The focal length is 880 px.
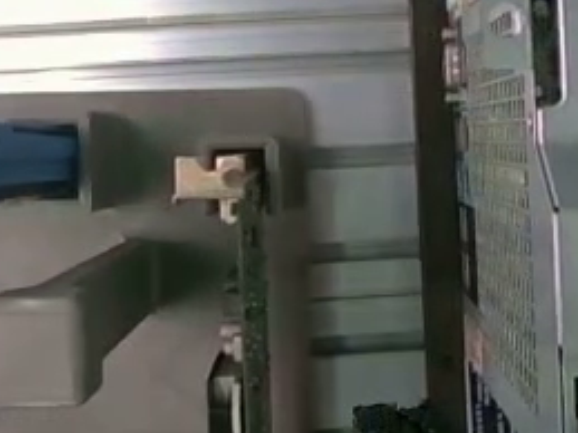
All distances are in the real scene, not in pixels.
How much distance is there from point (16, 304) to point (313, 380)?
17.3 cm

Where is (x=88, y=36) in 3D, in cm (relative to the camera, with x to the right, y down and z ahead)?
(-8.4, -7.6, 37.1)

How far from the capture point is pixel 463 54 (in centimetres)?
32.0

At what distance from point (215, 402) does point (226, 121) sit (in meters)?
0.120

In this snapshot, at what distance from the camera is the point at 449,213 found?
0.351 metres

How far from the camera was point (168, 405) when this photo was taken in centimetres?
37.8

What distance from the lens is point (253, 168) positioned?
328 mm

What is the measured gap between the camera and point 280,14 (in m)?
0.366

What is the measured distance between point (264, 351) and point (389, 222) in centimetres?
7.9

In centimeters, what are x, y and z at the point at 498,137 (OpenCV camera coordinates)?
(6.4, -2.4, 26.4)

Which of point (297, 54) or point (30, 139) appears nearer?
point (30, 139)

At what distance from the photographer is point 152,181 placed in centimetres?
37.1

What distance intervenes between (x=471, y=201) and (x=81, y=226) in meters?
0.162

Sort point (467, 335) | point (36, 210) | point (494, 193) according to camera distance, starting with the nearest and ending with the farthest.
point (494, 193), point (467, 335), point (36, 210)

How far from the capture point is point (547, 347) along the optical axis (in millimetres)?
215

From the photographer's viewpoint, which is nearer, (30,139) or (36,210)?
(30,139)

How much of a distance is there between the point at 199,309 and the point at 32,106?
10.9cm

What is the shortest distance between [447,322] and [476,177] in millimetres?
76

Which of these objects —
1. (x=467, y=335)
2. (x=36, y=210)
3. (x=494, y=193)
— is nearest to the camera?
(x=494, y=193)

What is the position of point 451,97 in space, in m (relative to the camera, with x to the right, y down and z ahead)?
(0.064, -0.047, 0.338)

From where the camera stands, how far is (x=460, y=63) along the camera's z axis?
32.2cm

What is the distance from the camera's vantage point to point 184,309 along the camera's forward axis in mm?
375
